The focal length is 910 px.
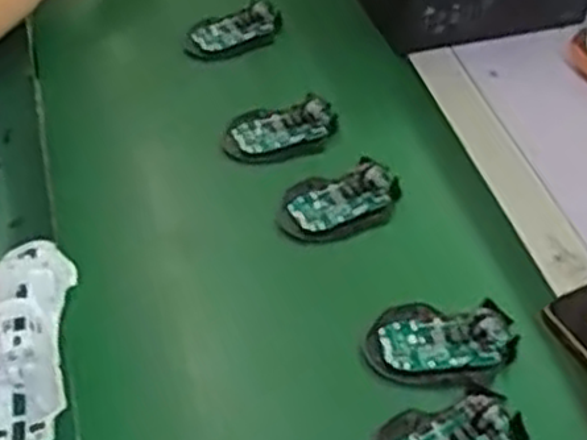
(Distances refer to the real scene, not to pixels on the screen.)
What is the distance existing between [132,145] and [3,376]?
0.266m

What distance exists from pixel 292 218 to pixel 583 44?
1.199ft

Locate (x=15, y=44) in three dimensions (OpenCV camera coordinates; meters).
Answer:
(-0.293, -0.185, 0.930)

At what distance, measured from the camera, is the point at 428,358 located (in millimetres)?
718

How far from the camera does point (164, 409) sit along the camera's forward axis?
28.85 inches

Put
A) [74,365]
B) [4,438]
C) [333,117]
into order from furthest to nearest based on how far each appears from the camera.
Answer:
[333,117] → [74,365] → [4,438]

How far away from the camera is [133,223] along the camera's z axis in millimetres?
805

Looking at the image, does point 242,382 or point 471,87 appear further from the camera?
point 471,87

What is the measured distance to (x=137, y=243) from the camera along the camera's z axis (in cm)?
79.3

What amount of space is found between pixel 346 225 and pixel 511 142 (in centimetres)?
19.8

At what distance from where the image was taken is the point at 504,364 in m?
0.719

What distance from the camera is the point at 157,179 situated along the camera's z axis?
2.756ft

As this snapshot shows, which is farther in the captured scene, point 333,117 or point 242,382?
point 333,117

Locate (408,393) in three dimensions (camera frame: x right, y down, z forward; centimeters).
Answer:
(8.6, 13.0, 71.0)

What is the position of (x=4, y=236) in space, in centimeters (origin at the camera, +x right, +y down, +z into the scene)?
(-25.2, 1.4, 78.5)

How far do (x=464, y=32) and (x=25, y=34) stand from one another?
47.0cm

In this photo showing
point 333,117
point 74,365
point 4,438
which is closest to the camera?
point 4,438

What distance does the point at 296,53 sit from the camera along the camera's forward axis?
97.2 centimetres

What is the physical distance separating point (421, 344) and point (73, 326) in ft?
0.915

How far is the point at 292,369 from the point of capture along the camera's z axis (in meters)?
0.749

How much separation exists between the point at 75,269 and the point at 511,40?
527mm

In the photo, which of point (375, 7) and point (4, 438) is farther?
point (375, 7)

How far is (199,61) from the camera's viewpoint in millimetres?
959
